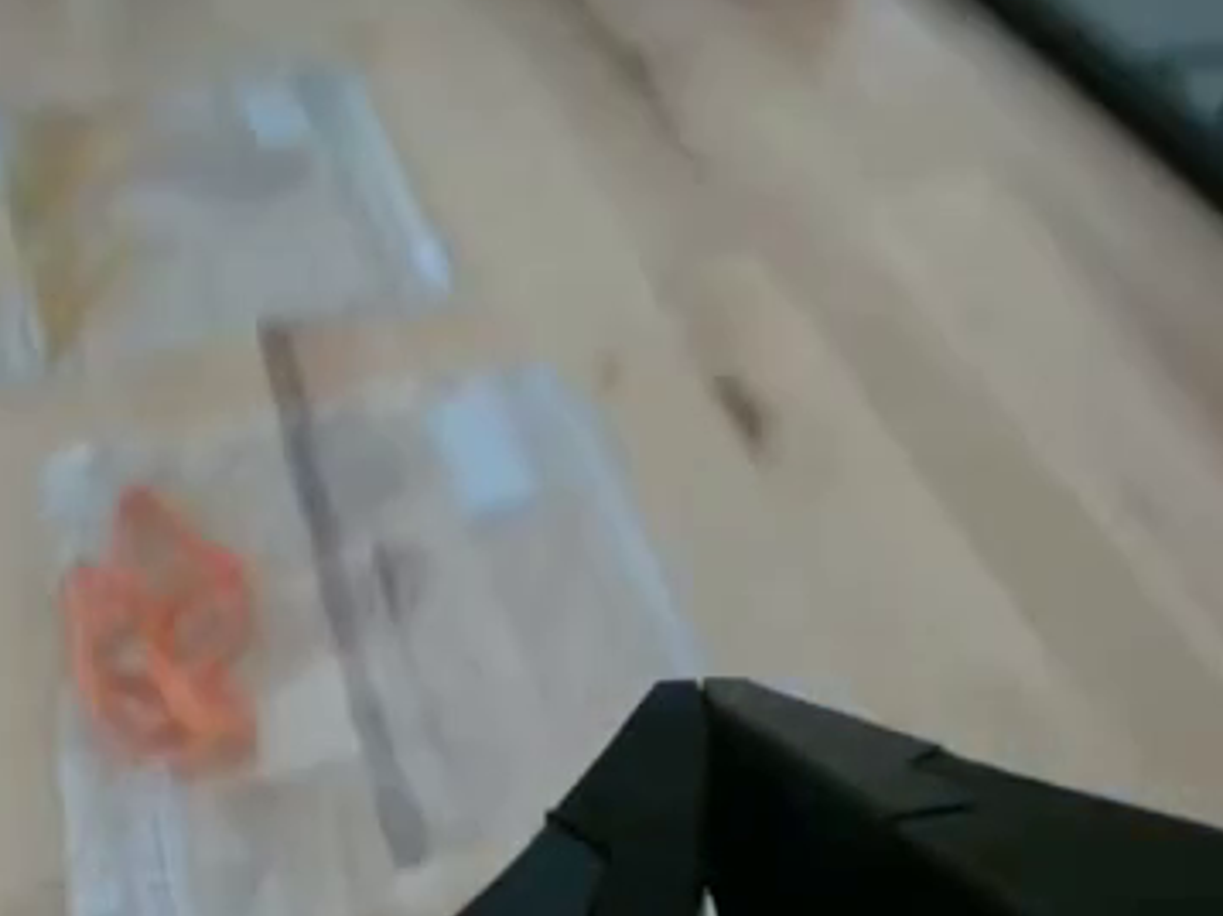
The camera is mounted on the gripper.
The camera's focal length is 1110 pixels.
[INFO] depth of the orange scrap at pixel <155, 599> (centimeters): 28.6
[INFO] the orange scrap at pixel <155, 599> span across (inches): 1.8
